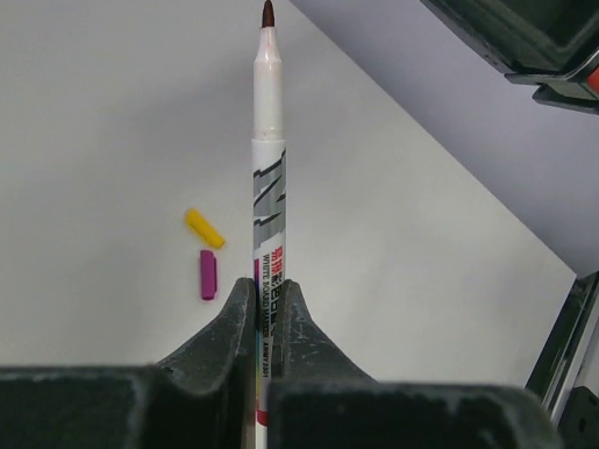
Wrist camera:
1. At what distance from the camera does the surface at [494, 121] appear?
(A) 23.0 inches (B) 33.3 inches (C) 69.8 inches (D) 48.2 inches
A
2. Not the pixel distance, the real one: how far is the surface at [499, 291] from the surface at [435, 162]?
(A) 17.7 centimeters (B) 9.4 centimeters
A
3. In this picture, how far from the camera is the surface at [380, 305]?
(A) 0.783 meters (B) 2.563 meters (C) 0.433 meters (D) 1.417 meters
C
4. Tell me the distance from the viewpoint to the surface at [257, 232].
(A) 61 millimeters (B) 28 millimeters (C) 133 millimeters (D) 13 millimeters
C
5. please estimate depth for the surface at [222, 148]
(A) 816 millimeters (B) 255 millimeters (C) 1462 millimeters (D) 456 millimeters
D
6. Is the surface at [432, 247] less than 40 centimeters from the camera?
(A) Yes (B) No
B
